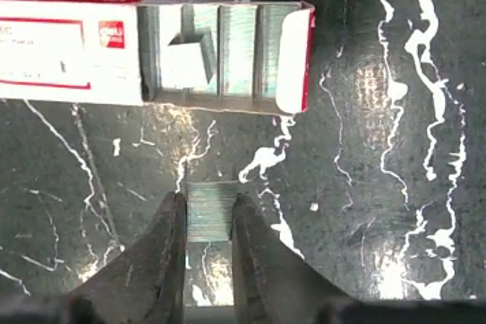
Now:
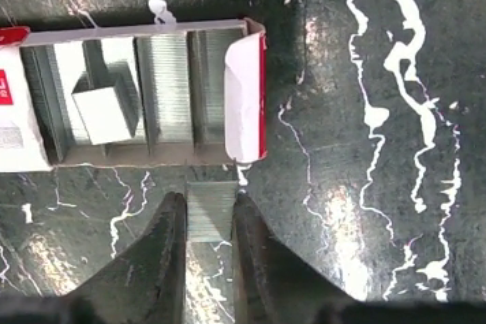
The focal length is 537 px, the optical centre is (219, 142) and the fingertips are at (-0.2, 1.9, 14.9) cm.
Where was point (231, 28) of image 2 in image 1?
[289, 4]
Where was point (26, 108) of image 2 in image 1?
[133, 53]
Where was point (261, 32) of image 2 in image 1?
[311, 9]
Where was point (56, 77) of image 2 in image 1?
[158, 32]
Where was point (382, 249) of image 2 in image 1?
[398, 212]
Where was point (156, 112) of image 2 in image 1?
[227, 67]
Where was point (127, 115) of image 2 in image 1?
[206, 65]
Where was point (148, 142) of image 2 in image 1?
[218, 91]
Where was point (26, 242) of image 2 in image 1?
[110, 173]
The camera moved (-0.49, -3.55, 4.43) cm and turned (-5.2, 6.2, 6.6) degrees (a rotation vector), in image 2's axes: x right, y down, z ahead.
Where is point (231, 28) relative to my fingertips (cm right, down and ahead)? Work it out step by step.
In image 1: (289, 4)
Lens distortion: small
Corrected for the turn = (289, 4) rotated by (5.2, -6.2, -6.6) degrees = (212, -52)
Shift in y = -52 - 28 = -80 px
Pixels from centre = -52 - 142 = -194 px
Depth = (focal length × move down - pixels from centre × move ahead) / shift = (537 × (-3.55) - (-194) × 4.43) / (-80) = (-1906.35 - (-859.42)) / (-80) = -1046.93 / (-80) = 13.1 cm
Right of the camera = (x - centre x) × depth / focal length = (231 - 219) × 13.1 / 537 = 0.3 cm
Down from the camera = (y - centre y) × depth / focal length = (28 - 142) × 13.1 / 537 = -2.8 cm
Offset = (right, down, depth) - fingertips = (0.3, -2.8, 13.1) - (-0.2, 1.9, 14.9) = (0.5, -4.7, -1.8) cm
If I closed now, would that point be between the fingertips? no
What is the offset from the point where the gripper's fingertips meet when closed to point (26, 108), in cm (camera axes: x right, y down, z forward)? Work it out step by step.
In image 1: (133, 53)
Lens distortion: small
Corrected for the turn = (133, 53) rotated by (5.2, -6.2, -6.6) degrees = (57, 14)
Shift in y = 14 - 108 = -94 px
Pixels from centre = 14 - 142 = -128 px
Depth = (focal length × move down - pixels from centre × move ahead) / shift = (537 × (-3.55) - (-128) × 4.43) / (-94) = (-1906.35 - (-567.04)) / (-94) = -1339.31 / (-94) = 14.2 cm
Right of the camera = (x - centre x) × depth / focal length = (26 - 219) × 14.2 / 537 = -5.1 cm
Down from the camera = (y - centre y) × depth / focal length = (108 - 142) × 14.2 / 537 = -0.9 cm
Offset = (right, down, depth) - fingertips = (-5.1, -0.9, 14.2) - (-0.2, 1.9, 14.9) = (-4.9, -2.8, -0.7) cm
If I closed now, would that point be between the fingertips? no
